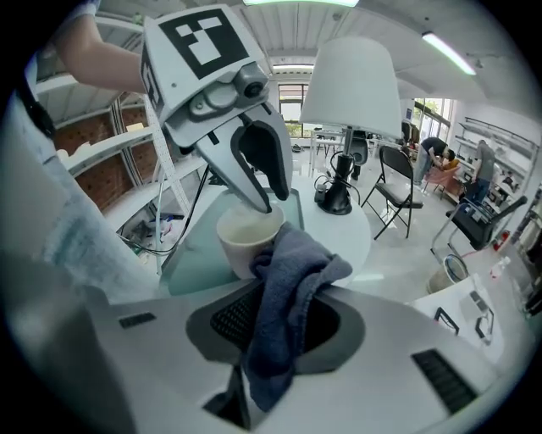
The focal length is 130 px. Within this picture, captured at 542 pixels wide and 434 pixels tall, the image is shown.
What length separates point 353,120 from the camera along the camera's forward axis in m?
0.142

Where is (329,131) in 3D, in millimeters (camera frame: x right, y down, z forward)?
(1057, -1619, 2120)

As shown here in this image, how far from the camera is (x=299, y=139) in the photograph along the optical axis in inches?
157.31

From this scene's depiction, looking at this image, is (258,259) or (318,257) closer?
(318,257)

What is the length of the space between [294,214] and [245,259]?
19.5 cm

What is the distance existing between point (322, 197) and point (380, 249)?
1.069 metres

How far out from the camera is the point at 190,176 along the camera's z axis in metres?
1.826

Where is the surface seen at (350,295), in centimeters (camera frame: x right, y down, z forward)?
(4.6, 4.9, 6.4)

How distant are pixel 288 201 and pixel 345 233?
0.169m

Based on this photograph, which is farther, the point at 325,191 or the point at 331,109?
the point at 325,191

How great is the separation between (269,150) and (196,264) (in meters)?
0.214

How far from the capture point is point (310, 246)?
0.100m

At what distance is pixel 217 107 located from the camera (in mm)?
77

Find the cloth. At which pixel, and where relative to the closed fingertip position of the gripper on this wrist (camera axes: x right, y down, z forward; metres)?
[287,292], offset (0.015, -0.003, -0.031)

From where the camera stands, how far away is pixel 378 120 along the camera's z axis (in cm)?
13.0

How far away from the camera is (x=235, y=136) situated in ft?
0.342

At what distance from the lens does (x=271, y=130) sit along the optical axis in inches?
4.75

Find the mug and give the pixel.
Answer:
(244, 245)

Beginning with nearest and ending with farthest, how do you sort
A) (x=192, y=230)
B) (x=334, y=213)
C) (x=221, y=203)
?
(x=192, y=230), (x=334, y=213), (x=221, y=203)
